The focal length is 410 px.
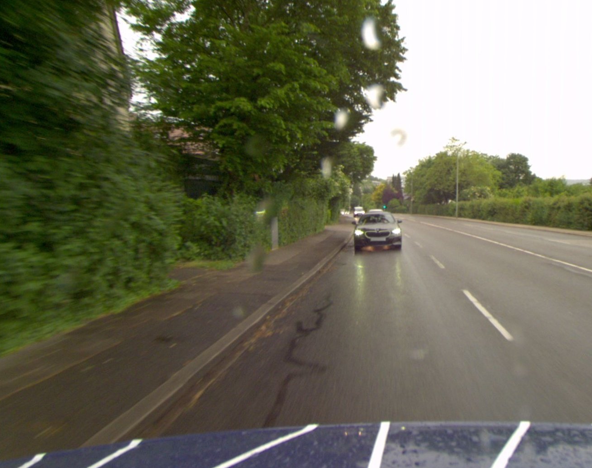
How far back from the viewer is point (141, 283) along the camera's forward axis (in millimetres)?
7553

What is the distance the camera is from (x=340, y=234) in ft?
83.1

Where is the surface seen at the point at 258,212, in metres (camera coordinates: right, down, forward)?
(-1.08, -0.74, 14.19)

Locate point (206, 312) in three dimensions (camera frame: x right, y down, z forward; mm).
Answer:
(-1295, 1223, 7015)

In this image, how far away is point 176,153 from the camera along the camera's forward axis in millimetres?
14725

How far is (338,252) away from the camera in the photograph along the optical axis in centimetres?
1537

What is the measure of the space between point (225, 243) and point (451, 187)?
60.0 m

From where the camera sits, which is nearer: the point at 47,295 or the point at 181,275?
the point at 47,295

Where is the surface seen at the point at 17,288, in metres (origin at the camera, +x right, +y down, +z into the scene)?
(-2.67, 0.52, 4.88)

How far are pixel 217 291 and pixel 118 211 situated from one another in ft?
9.64

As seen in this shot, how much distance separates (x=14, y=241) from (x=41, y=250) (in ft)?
1.01

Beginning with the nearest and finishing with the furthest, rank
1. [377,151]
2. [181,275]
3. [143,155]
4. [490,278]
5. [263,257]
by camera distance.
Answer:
1. [490,278]
2. [181,275]
3. [143,155]
4. [263,257]
5. [377,151]

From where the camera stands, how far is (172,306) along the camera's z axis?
749 centimetres

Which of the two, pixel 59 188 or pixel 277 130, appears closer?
pixel 59 188

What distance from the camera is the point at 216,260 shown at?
11.4 metres

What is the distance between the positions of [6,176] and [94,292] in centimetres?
168

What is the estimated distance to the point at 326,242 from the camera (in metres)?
19.9

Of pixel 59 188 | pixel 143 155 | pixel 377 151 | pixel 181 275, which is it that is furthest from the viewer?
pixel 377 151

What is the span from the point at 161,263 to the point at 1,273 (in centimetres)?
309

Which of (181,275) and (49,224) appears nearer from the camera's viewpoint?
(49,224)

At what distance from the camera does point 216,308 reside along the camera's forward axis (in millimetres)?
7204

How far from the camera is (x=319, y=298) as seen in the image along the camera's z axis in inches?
318

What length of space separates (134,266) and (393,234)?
10.4 meters
